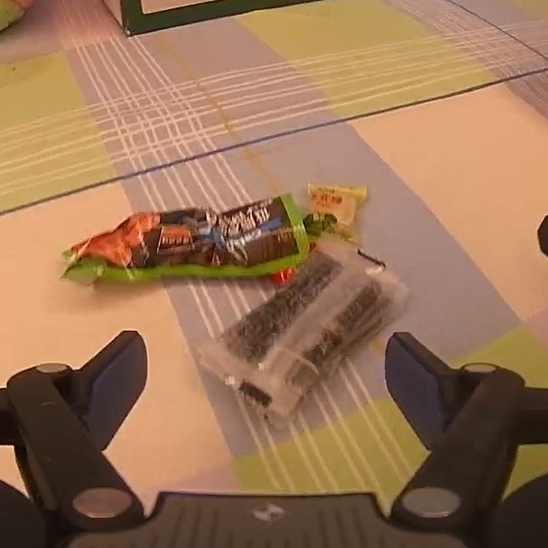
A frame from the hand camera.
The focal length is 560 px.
What's the overall length of the green-edged snack bag located at (263, 236)?
a) 11 centimetres
b) 22 centimetres
a) 11 centimetres
For a two-finger grasp, how wide is the green-edged snack bag located at (263, 236)?
a) 3 centimetres
b) 2 centimetres
a) 3 centimetres
At what distance from the camera does the green-edged snack bag located at (263, 236) appear?
a) 13 centimetres
b) 25 centimetres
b) 25 centimetres
